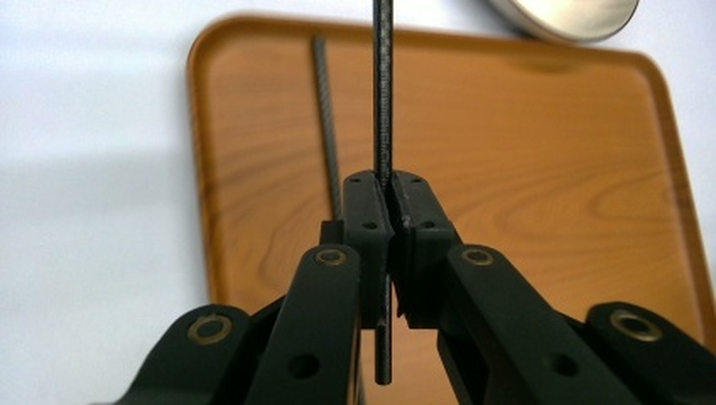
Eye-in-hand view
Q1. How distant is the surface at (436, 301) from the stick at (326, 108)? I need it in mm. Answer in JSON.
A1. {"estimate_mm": 143}

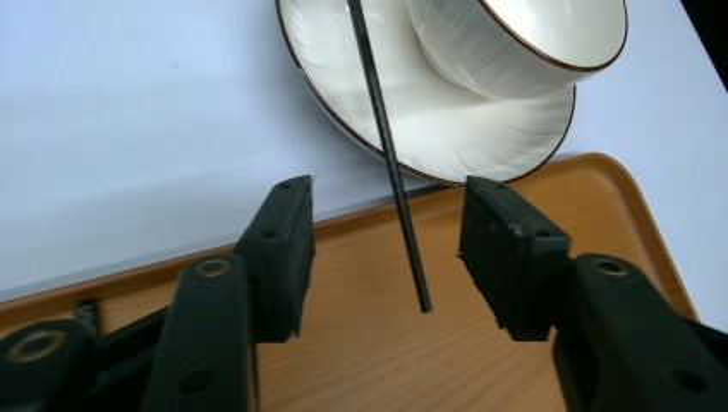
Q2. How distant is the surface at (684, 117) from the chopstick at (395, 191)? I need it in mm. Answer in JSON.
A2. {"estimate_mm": 322}

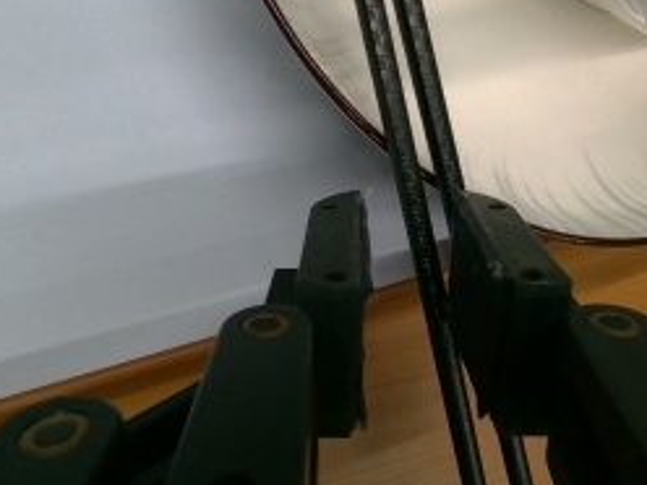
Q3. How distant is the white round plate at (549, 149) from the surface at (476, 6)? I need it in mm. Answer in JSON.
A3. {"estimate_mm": 43}

